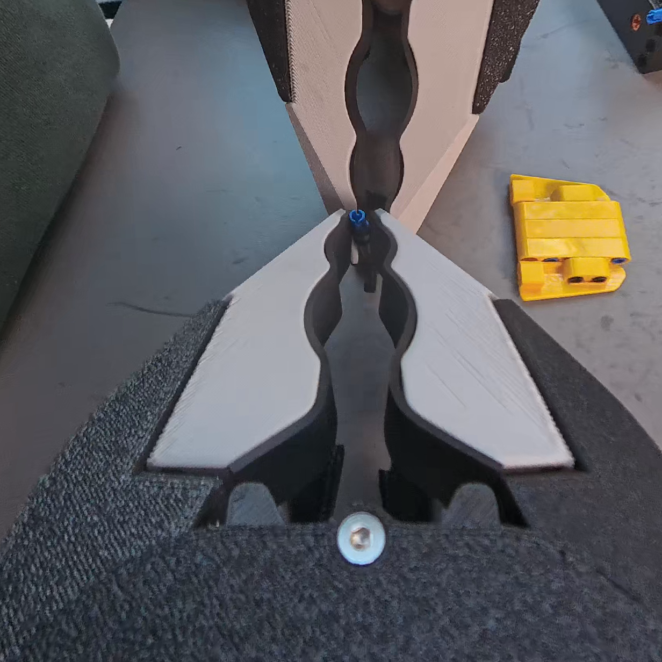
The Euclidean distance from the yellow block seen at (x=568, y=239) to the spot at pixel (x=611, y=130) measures six centimetres.
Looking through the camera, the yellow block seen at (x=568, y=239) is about fifteen centimetres away.
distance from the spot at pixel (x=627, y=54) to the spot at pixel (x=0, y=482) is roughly thirty-one centimetres
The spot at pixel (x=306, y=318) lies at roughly nine centimetres from the camera.
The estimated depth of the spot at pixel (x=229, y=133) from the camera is twenty centimetres.
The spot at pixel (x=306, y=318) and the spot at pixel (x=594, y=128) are sixteen centimetres apart.
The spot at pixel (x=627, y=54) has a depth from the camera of seventeen centimetres.
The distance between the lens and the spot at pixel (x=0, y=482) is eighteen centimetres.
